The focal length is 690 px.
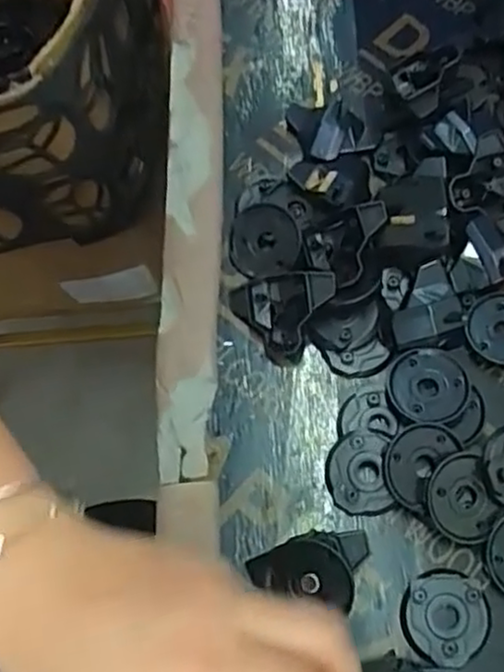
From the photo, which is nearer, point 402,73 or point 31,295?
point 402,73

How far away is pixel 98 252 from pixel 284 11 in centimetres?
24.4

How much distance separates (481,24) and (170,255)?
0.819ft

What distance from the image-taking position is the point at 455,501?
329 mm

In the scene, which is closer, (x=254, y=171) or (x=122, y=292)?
(x=254, y=171)

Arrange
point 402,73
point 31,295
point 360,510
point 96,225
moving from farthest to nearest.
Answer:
point 31,295, point 96,225, point 402,73, point 360,510

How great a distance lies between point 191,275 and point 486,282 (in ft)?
0.55

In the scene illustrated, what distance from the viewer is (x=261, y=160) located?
1.385 ft

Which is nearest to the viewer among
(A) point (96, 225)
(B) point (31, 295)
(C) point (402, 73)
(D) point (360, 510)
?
(D) point (360, 510)

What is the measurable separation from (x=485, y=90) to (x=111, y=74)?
0.26 metres

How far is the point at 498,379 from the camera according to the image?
0.36m

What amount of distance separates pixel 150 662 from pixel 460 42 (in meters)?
0.41

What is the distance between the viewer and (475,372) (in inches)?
14.24

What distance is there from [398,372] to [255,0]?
0.28 m

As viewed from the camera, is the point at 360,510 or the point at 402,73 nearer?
the point at 360,510

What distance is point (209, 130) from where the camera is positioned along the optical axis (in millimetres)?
425

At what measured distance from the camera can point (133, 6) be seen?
1.754 feet

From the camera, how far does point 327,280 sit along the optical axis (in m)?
0.36

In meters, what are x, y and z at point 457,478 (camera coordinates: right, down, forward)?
(0.102, 0.071, 0.330)

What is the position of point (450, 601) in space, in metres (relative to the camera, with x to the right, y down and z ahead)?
(0.096, 0.128, 0.320)

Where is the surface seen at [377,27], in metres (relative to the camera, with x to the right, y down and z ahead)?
(0.086, -0.208, 0.460)

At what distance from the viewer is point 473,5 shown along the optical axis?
1.498 feet

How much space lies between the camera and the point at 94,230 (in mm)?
563
